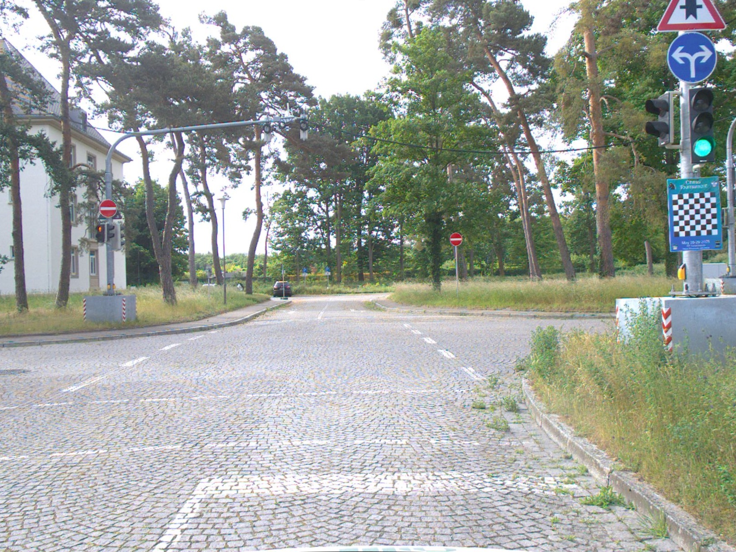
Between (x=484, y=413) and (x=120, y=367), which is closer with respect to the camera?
(x=484, y=413)

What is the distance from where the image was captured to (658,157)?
126ft

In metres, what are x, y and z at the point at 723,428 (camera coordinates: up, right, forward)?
(-1.02, 2.50, 5.25)

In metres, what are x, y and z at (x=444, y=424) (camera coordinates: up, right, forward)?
(-1.48, 0.80, 7.79)

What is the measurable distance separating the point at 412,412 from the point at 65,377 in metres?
6.98

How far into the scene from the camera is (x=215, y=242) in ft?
201

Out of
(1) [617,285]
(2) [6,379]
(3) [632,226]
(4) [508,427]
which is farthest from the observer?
(3) [632,226]

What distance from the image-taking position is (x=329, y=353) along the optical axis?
1507 centimetres

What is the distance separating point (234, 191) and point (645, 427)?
56.5 meters

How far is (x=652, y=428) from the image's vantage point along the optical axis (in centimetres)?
611

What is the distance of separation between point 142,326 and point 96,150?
3621cm

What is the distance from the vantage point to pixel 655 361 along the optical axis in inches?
252

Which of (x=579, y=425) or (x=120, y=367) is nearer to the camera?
(x=579, y=425)

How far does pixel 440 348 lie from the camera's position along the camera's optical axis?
1567cm

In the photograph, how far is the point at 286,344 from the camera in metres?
17.4

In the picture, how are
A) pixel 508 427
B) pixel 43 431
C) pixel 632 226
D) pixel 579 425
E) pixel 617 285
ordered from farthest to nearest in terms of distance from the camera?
pixel 632 226 > pixel 617 285 > pixel 43 431 > pixel 508 427 > pixel 579 425

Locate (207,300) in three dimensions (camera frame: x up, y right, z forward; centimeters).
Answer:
(-112, -775, 3583)

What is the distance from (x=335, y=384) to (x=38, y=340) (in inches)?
556

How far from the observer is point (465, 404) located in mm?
8955

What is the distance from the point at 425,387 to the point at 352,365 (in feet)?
9.68

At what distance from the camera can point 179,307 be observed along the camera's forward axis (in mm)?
30880

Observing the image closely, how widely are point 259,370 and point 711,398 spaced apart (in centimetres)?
811

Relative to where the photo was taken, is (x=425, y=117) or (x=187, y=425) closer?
(x=187, y=425)
